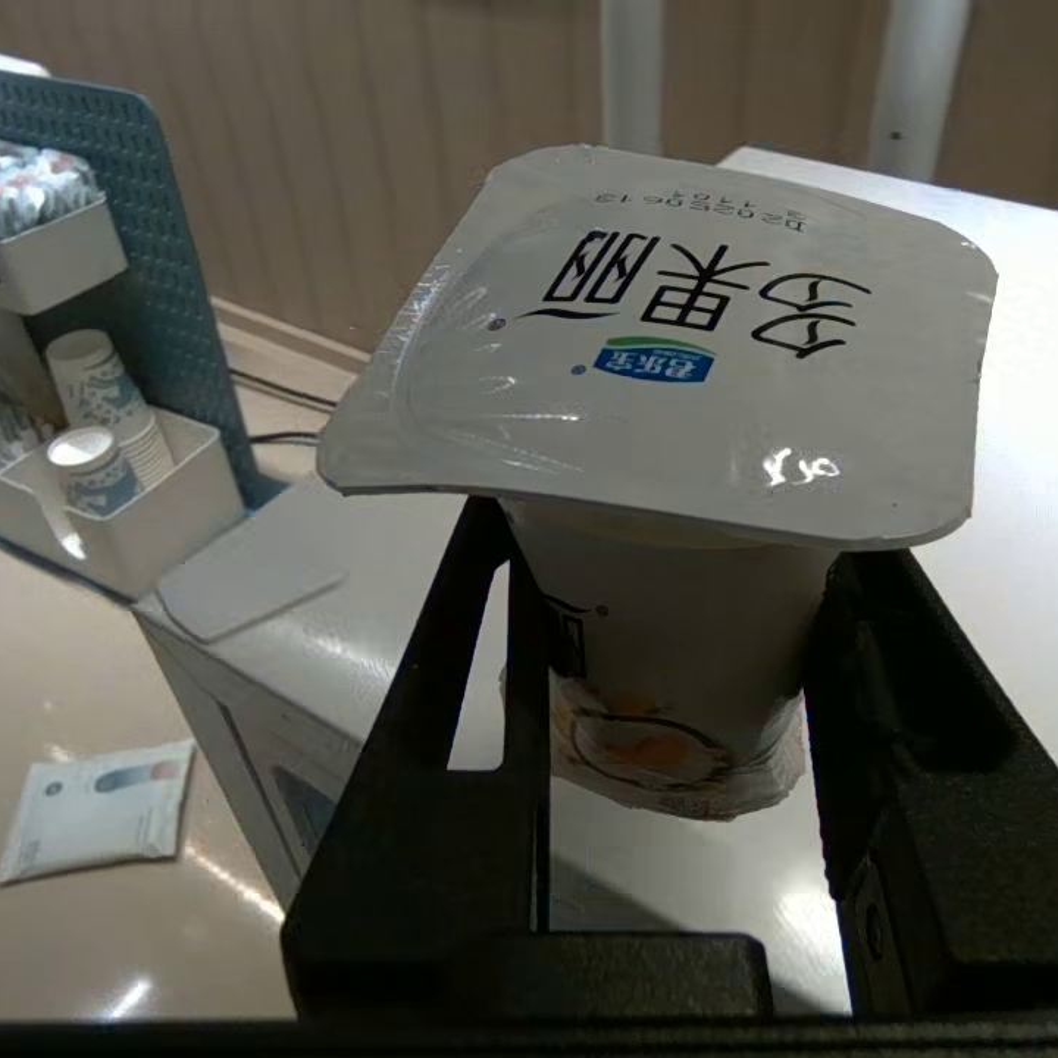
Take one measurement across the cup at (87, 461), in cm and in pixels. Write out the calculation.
Real size: about 7.9 cm
Opposite edges: (72, 430), (113, 511)
Apparent size = sqrt((113 - 72)^2 + (511 - 430)^2) = 91 px
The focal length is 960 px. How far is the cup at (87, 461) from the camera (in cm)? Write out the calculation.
Depth = focal length * real size / apparent size = 960 * 7.9 / 91 = 83.3 cm
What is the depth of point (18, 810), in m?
0.716
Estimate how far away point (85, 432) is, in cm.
83.9
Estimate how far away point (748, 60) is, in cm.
69.8
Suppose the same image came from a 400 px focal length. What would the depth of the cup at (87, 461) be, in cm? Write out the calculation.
Depth = focal length * real size / apparent size = 400 * 7.9 / 91 = 34.7 cm
